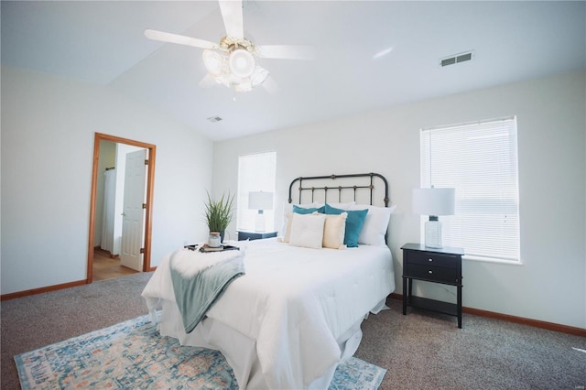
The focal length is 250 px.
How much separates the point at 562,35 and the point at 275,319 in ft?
10.5

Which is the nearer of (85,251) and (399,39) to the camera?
(399,39)

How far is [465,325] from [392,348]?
1.00 meters

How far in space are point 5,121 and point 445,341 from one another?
17.3ft

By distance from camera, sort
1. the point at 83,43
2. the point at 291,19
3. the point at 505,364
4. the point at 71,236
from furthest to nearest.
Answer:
the point at 71,236, the point at 83,43, the point at 291,19, the point at 505,364

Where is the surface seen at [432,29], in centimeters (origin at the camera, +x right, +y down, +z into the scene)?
(122, -145, 219)

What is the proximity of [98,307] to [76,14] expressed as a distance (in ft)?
9.91

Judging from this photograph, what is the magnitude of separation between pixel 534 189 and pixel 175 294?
140 inches

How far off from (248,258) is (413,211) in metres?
1.87

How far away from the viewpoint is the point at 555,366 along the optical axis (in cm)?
187

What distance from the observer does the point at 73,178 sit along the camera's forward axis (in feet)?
11.5

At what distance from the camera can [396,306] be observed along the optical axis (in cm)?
299

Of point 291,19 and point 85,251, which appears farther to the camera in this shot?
point 85,251

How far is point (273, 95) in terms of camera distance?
3.56m

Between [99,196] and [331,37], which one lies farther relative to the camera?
[99,196]

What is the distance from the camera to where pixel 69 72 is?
334 centimetres

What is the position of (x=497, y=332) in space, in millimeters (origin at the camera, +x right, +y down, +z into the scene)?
(1929, 1299, 2357)

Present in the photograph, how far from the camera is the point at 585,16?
191 centimetres

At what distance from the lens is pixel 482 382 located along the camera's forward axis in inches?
66.6

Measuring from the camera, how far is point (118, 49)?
298 cm

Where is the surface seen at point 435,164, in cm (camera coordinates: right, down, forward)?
(178, -38, 313)

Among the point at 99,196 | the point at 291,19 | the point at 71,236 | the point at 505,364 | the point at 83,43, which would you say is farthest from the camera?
the point at 99,196

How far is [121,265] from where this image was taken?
189 inches
